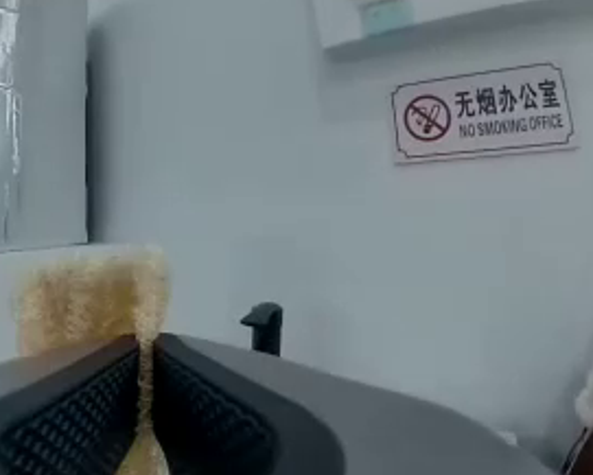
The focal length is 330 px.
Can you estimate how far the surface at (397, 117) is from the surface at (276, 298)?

34.0 cm

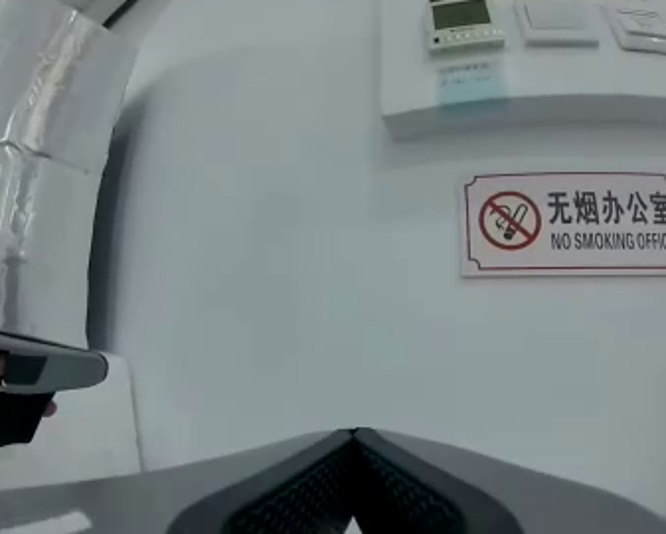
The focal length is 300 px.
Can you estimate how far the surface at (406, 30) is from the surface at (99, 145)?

59.7 cm

